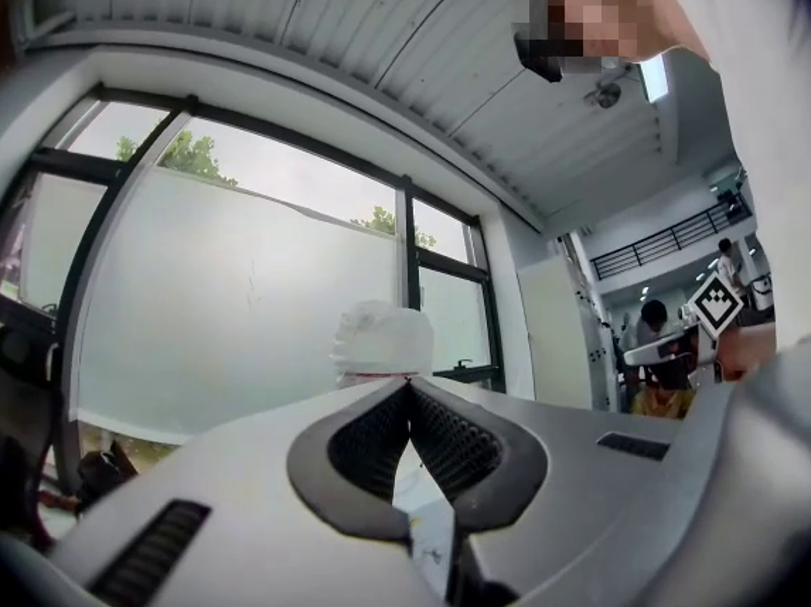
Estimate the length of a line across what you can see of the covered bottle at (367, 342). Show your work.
True size ≈ 25.6 cm
Edge pixels: (331, 348), (433, 332)
Size in the image = sqrt((433 - 331)^2 + (348 - 332)^2) = 103 px
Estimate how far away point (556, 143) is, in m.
1.578
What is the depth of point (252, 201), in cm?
95.7
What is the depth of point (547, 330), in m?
1.366
